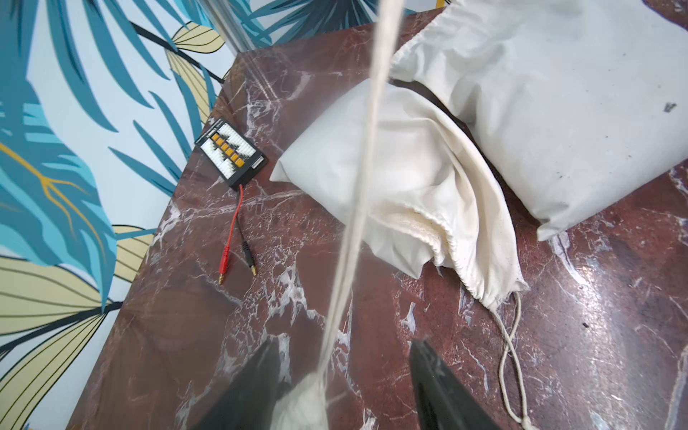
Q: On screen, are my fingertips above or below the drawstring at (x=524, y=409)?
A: The fingertips appear above the drawstring at (x=524, y=409) in the image.
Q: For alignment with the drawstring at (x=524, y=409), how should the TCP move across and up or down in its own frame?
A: Move 0.142 meters to the right and 0.125 meters down.
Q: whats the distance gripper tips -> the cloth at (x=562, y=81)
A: Something like 0.252 meters.
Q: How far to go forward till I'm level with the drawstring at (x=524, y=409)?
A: 0.041 meters.
